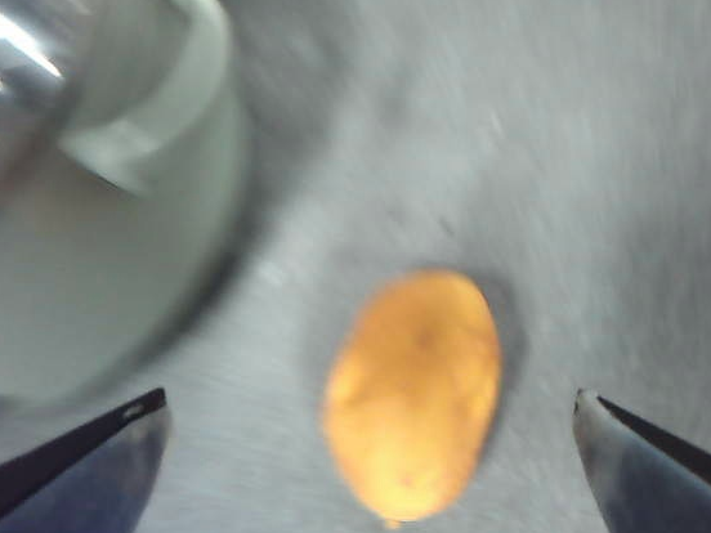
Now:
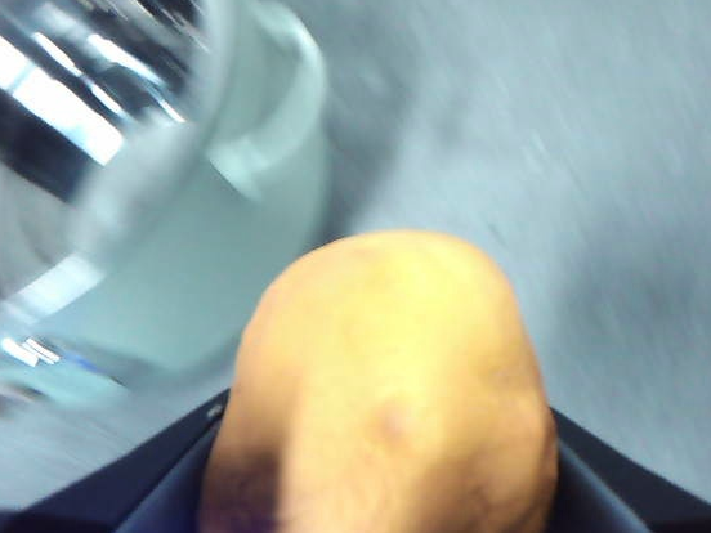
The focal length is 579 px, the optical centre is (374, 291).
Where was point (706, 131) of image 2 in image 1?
[683, 108]
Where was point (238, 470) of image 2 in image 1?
on the gripper
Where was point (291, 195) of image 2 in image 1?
[196, 182]
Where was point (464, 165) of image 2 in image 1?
[409, 147]
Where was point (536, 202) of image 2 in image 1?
[492, 190]
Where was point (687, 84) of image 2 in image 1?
[661, 53]
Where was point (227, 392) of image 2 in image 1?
on the gripper
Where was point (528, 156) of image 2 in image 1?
[483, 136]
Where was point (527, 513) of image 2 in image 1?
on the gripper
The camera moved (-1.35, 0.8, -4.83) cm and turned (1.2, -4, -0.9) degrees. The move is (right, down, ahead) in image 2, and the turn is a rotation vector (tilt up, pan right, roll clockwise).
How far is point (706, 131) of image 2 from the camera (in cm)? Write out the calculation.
Match in image 1: (683, 108)
Lens distortion: small
Without the rotation = (683, 108) rotated by (-1.2, 4, 0.9) degrees = (738, 119)
Shift in x = 738 - 706 = 32 px
Pixels from centre = 738 - 374 = 364 px
Depth = (focal length · move right - pixels from centre · move ahead) / shift = (579 · (-1.35) - 364 · (-4.83)) / 32 = (-781.65 - (-1758.12)) / 32 = 976.47 / 32 = 30.5 cm
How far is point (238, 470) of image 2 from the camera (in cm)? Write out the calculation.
Match in image 1: it moves with the camera, so can't triangulate
Estimated depth ≈ 8.5 cm
